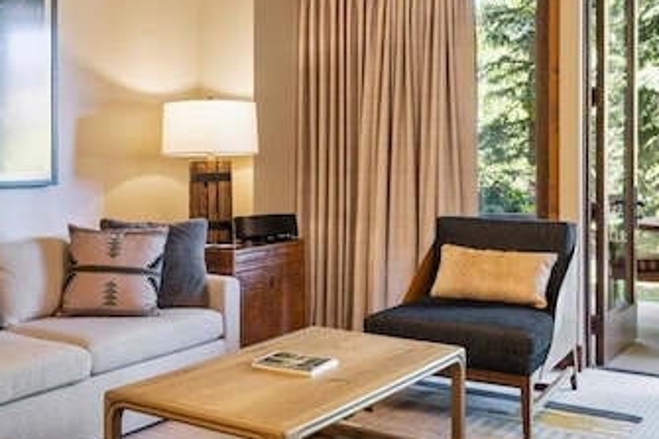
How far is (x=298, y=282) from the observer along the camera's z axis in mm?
4825

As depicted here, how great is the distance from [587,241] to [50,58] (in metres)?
2.97

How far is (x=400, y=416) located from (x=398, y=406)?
142mm

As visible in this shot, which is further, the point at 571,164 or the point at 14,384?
the point at 571,164

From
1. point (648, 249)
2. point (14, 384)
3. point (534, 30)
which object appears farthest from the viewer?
point (648, 249)

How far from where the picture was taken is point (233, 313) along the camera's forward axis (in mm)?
3986

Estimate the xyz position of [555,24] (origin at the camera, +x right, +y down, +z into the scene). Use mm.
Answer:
(1192, -1039, 4507)

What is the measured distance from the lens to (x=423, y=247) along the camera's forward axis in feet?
15.8

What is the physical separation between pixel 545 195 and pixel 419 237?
711 millimetres

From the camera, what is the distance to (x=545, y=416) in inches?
151

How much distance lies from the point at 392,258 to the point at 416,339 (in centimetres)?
131

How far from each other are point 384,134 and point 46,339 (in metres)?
2.38

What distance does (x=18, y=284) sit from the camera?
3.51 metres

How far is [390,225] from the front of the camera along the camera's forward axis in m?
4.88

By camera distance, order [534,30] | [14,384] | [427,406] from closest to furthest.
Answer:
[14,384] < [427,406] < [534,30]

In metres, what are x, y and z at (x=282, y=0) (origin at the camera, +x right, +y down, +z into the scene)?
(-0.29, -1.34, 5.00)

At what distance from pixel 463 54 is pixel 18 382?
116 inches

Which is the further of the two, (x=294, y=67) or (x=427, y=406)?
(x=294, y=67)

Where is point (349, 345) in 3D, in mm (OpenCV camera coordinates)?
(67, 468, 3175)

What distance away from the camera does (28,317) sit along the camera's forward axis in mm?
3526

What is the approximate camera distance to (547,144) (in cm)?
460

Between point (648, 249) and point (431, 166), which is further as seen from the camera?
point (648, 249)

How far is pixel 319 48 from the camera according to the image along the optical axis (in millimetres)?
5077
